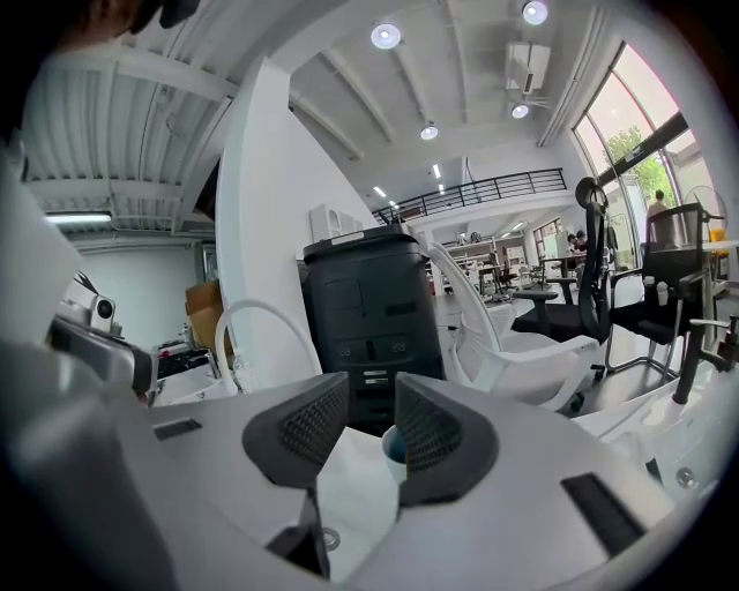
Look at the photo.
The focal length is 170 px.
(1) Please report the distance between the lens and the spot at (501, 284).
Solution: Approximately 3.661m.
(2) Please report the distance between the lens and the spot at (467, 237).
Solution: Approximately 4.807m.
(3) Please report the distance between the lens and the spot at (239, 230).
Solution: Approximately 0.477m.
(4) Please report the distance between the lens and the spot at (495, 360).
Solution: Approximately 0.379m.
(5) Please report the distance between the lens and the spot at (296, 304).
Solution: Approximately 0.675m.
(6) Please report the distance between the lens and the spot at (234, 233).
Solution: Approximately 0.493m.
